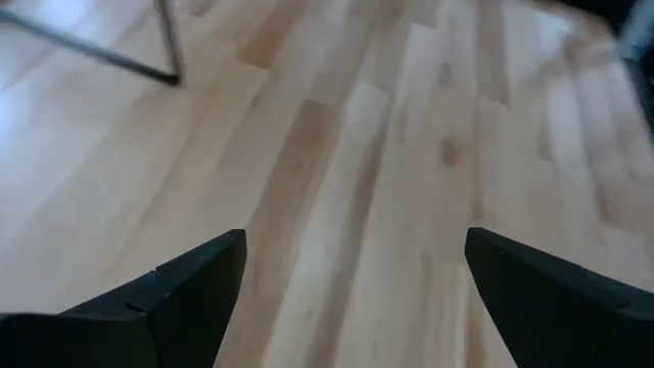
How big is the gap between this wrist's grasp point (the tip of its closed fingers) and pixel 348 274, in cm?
14.1

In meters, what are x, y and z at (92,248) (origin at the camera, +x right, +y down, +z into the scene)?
(-0.158, 0.041, 0.219)

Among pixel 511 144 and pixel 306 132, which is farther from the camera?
pixel 511 144

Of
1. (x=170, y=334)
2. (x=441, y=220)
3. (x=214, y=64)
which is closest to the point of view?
(x=170, y=334)

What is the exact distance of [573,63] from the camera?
1.496 ft

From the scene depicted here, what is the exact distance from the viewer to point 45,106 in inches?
10.45

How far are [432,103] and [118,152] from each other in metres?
0.30

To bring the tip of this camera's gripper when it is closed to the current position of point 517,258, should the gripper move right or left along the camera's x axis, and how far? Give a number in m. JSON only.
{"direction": "right", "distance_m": 0.037}

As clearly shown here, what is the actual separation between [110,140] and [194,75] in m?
0.10

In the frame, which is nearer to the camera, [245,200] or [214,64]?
[245,200]

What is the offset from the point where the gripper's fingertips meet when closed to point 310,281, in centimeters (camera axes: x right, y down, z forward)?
(-2.4, 4.8, 12.6)

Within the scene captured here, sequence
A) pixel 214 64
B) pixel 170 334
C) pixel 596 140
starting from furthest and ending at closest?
1. pixel 596 140
2. pixel 214 64
3. pixel 170 334

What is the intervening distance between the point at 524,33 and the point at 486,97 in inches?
7.15

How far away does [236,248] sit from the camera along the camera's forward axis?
0.319ft

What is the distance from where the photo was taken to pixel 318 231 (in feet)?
0.84

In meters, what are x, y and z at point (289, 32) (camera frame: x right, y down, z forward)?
(-0.044, -0.175, 0.372)

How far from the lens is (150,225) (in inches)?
9.20

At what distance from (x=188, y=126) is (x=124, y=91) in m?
0.07

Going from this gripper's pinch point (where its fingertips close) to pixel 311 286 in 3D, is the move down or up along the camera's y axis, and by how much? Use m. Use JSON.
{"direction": "down", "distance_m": 0.051}

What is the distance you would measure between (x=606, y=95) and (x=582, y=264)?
276 millimetres

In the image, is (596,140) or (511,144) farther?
(596,140)

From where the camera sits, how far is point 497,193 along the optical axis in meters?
0.31

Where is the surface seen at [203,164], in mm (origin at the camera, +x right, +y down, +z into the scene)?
(-101, -18, 267)

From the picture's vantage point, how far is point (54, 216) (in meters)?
0.23

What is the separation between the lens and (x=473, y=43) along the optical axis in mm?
433

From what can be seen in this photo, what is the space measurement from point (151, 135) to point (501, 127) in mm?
346

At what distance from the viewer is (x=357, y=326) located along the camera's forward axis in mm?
226
